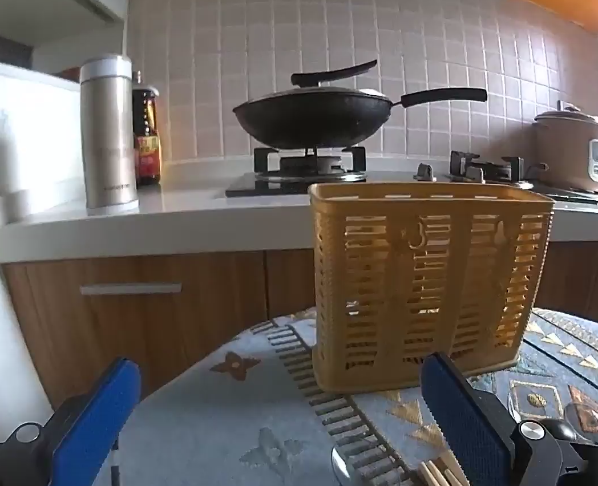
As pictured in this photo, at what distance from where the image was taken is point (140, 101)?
0.738m

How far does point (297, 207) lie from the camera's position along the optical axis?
0.385m

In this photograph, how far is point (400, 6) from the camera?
856mm

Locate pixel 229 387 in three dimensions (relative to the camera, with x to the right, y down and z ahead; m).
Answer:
(-0.054, 0.112, 0.254)

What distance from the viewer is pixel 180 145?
914 millimetres

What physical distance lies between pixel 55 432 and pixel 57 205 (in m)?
0.616

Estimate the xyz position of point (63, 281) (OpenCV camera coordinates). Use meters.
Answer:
(-0.312, 0.048, 0.390)

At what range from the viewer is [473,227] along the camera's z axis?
0.693ft

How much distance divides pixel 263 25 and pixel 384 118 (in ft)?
1.648

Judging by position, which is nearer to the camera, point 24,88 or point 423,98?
point 24,88

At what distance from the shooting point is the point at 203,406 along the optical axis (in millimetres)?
231

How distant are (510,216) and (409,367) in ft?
0.433

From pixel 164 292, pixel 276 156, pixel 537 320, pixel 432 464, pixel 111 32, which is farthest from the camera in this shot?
pixel 111 32

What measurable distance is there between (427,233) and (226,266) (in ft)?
0.835

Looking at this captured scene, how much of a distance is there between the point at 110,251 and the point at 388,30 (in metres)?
0.947

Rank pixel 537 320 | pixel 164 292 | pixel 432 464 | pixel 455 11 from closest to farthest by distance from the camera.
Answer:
pixel 432 464 < pixel 537 320 < pixel 164 292 < pixel 455 11

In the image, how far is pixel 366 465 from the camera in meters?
0.178

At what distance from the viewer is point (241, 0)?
820mm

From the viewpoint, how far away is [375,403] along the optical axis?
0.232 metres

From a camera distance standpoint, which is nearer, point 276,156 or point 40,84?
point 40,84

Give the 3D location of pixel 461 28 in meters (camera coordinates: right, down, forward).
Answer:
(0.525, -0.687, 0.882)

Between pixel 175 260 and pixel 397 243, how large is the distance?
275 mm

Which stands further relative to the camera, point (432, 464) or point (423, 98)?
point (423, 98)
